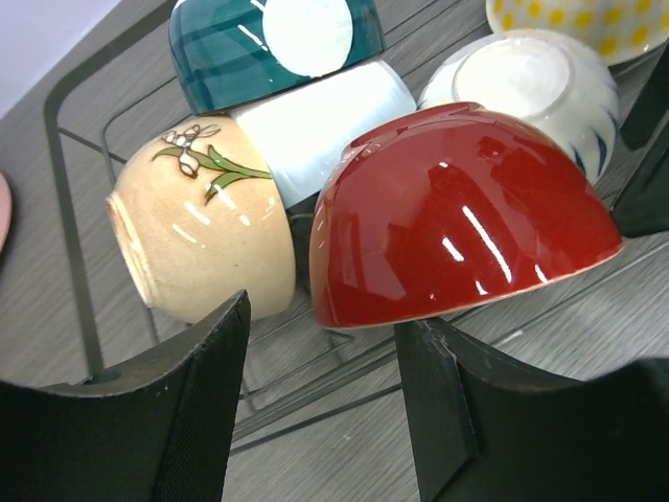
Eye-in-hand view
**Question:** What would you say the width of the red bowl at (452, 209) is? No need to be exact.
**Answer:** 10 centimetres

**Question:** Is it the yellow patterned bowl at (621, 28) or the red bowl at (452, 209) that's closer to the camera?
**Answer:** the red bowl

